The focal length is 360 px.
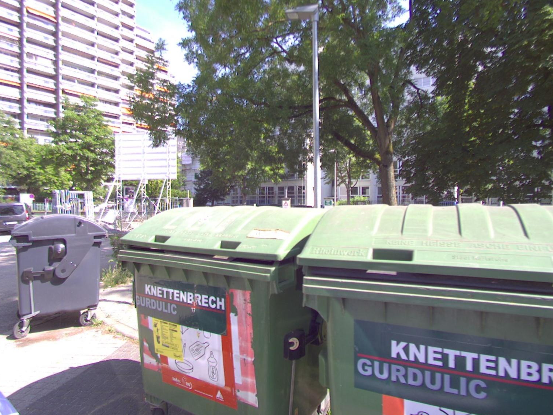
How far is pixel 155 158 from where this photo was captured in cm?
2734

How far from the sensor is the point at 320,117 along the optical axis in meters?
6.06

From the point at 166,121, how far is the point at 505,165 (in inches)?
468

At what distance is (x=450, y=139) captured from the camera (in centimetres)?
1555

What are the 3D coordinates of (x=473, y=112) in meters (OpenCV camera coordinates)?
(9.24, -4.34, 17.18)

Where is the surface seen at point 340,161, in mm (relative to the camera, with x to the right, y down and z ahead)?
(3619, -2513, 20663)

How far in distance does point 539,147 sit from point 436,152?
11.3ft

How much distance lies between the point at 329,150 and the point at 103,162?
24.0m

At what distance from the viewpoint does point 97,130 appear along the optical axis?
32.4 meters

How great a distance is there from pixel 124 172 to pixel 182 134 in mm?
19596

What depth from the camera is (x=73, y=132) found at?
3377 cm

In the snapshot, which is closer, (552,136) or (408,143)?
(552,136)

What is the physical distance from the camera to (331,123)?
1517cm

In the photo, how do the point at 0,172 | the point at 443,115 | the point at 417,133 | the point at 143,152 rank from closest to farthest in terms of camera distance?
the point at 417,133 < the point at 443,115 < the point at 143,152 < the point at 0,172

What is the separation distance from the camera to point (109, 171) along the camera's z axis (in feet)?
104

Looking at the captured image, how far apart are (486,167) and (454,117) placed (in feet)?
9.55

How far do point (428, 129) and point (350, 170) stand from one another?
2600cm

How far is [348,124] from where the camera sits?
14.4 meters

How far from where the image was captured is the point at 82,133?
32230mm

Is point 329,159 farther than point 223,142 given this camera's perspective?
Yes

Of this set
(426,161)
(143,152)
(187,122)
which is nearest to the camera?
(187,122)

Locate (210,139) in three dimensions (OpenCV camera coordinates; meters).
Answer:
(-2.02, -2.02, 11.14)

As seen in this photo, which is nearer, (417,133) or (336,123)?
(336,123)
